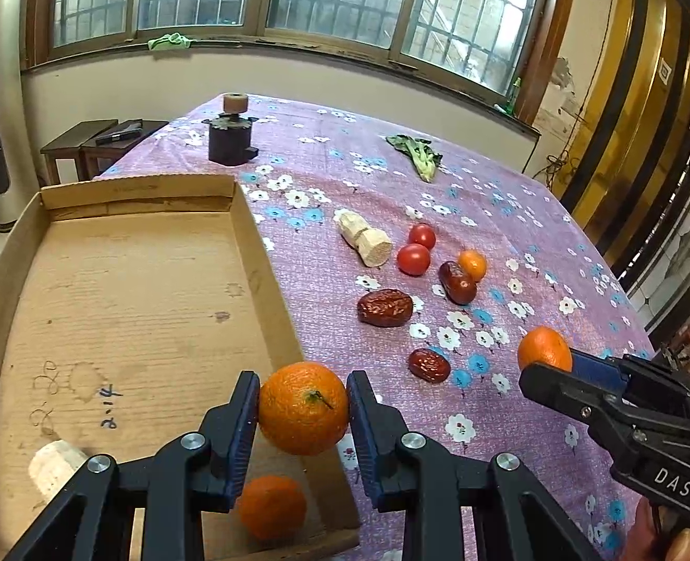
Please determine whether the spot at x=237, y=212 is closer to the camera than the spot at x=446, y=92.
yes
Report the depth difference of the spot at x=58, y=124 with respect to the spot at x=255, y=532. Tell me briefly.
by 37.6 inches
The spot at x=491, y=414 and the spot at x=383, y=83: which is further from the camera? Answer in a sentence.
My answer is the spot at x=383, y=83.
I'd like to know the distance between the spot at x=383, y=83 and the spot at x=446, y=92. Tell me briefly.
Approximately 10.9 inches.
Where along the depth axis is the spot at x=442, y=244, counting from the camera? Answer in a sentence.
The depth is 14.1 inches.
Please compute the straight-line distance between the spot at x=58, y=124 and the spot at x=442, y=244. Tell me briefly.
Just about 77.2 inches.
I'm wondering how far the spot at x=491, y=414 is from the spot at x=237, y=212. Tell me briefly.
10.9 inches or so.
